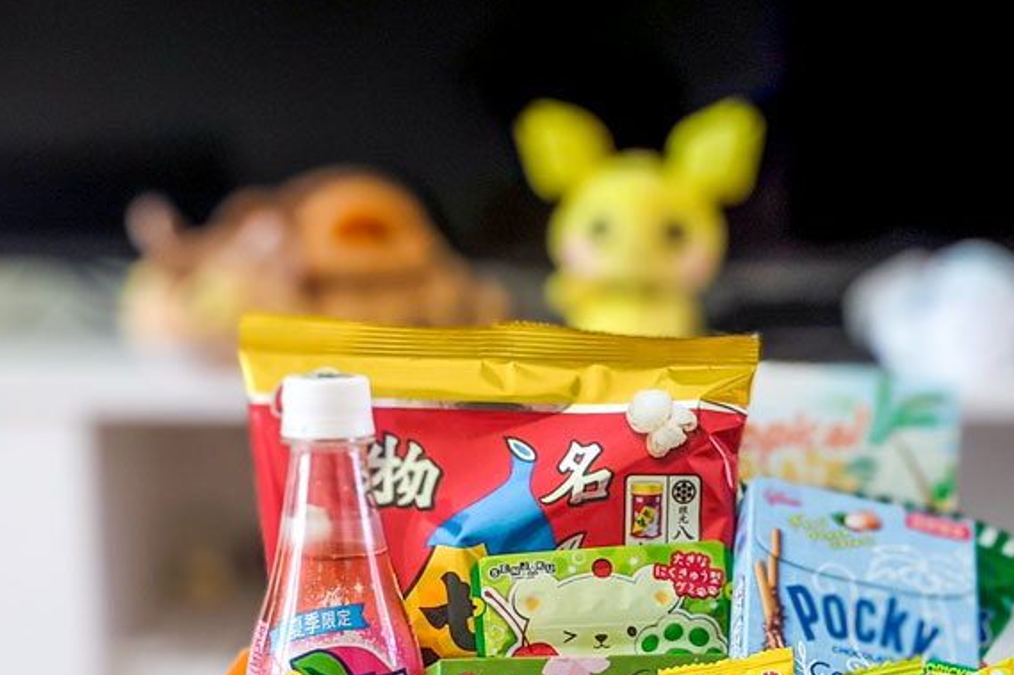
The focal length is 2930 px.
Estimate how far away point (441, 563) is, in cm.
101.1
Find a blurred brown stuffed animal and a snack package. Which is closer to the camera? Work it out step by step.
Blurred brown stuffed animal: pixel (296, 262), depth ≈ 213.0 cm
Snack package: pixel (514, 444), depth ≈ 102.0 cm
Comparison: 102.0 < 213.0
Closer to the camera: snack package
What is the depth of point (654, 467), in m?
1.021
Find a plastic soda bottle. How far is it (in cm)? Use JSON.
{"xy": [330, 558], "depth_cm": 98.4}
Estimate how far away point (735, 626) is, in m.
1.021
